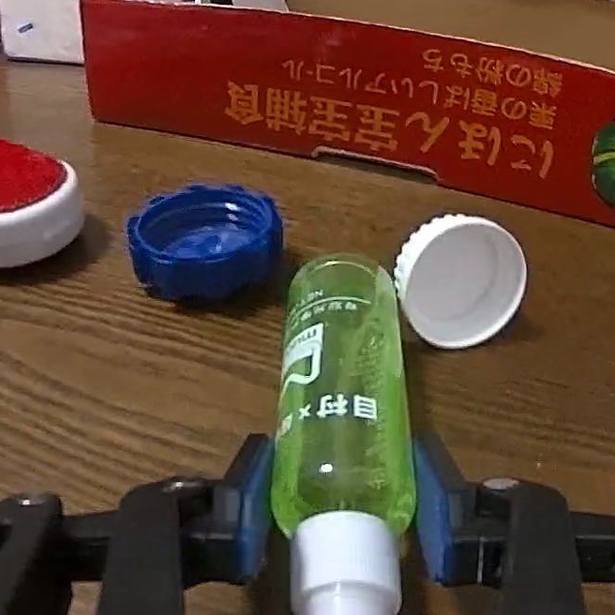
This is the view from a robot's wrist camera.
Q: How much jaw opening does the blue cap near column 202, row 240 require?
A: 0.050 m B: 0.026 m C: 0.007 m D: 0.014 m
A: A
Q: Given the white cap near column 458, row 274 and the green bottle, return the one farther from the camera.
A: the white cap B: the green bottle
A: A
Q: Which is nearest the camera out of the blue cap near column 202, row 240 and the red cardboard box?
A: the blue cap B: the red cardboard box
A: A
